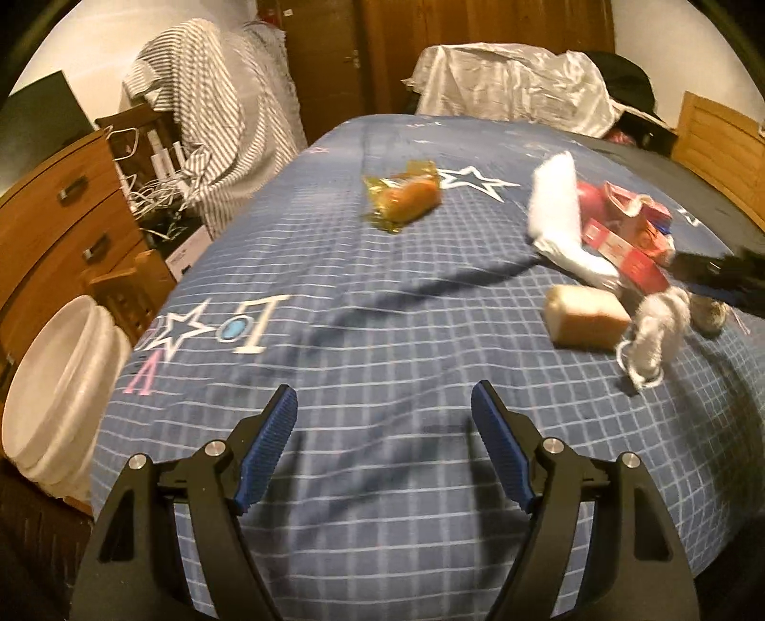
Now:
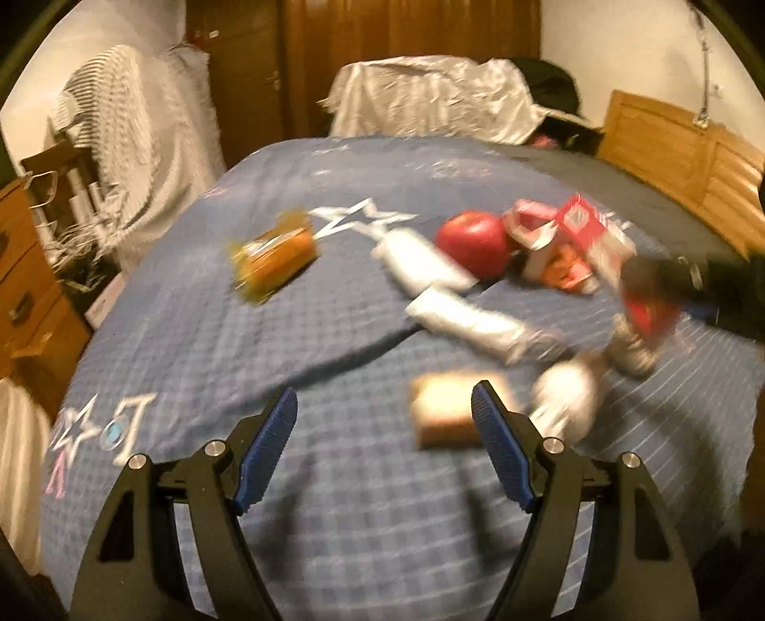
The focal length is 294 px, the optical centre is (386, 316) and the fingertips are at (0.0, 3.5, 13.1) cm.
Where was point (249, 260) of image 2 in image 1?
[388, 192]
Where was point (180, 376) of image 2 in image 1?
[318, 280]
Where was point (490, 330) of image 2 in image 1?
[599, 271]
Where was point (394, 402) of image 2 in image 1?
[532, 309]
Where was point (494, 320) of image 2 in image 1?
[602, 263]
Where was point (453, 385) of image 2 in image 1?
[587, 294]
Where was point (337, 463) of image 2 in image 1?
[487, 351]
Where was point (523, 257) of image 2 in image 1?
[615, 226]
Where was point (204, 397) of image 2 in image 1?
[348, 296]
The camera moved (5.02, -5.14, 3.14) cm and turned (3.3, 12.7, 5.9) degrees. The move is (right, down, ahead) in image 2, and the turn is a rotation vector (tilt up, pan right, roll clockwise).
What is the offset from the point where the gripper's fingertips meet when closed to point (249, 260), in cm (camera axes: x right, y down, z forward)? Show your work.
Same point in image 1: (388, 192)
Lens distortion: too large to triangulate
Estimated depth ≈ 23.8 cm
Right of the camera ≈ -12.1 cm
Down from the camera ≈ -5.0 cm
Offset = (right, down, depth) - fingertips = (-12.1, -5.0, 23.8) - (0.0, 3.5, 13.1) = (-12.1, -8.5, 10.7) cm
Would closing now pinch that exact spot? no
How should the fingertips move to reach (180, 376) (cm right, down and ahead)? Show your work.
Same point in image 1: (318, 280)
Lens distortion: too large to triangulate
Estimated depth ≈ 17.6 cm
Right of the camera ≈ -15.3 cm
Down from the camera ≈ 4.5 cm
Offset = (right, down, depth) - fingertips = (-15.3, 4.5, 17.6) - (0.0, 3.5, 13.1) = (-15.3, 1.0, 4.5) cm
Would closing now pinch that exact spot? no
